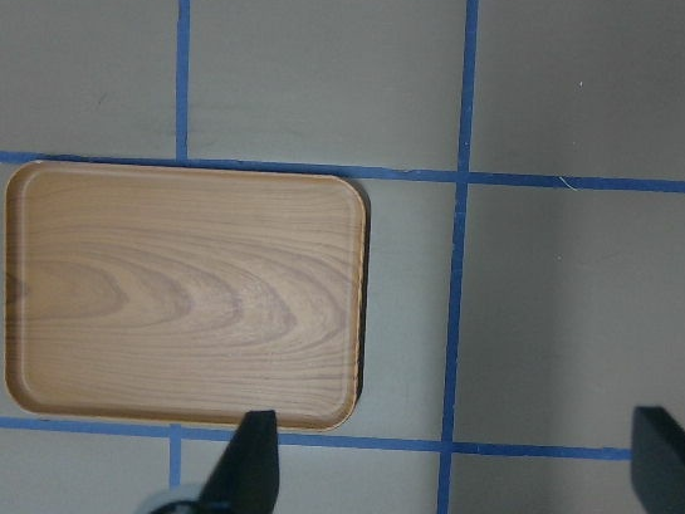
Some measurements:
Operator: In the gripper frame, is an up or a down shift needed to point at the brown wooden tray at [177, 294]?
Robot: down
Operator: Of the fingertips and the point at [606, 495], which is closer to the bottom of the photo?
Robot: the point at [606, 495]
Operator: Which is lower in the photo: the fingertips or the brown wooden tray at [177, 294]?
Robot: the fingertips
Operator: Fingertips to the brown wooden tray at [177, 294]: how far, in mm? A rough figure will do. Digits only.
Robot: 411
